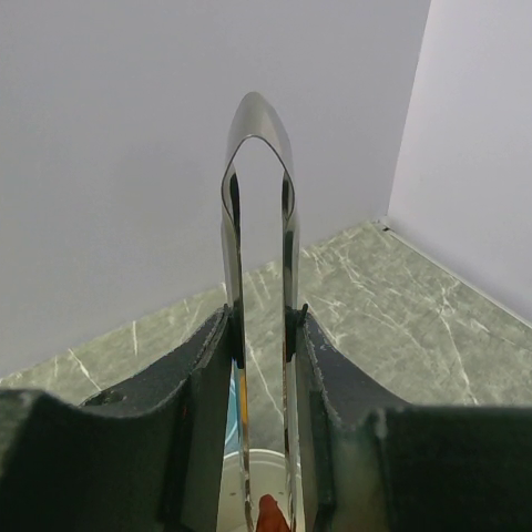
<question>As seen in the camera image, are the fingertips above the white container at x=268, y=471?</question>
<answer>Yes</answer>
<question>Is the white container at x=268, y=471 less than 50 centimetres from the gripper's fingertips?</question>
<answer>Yes</answer>
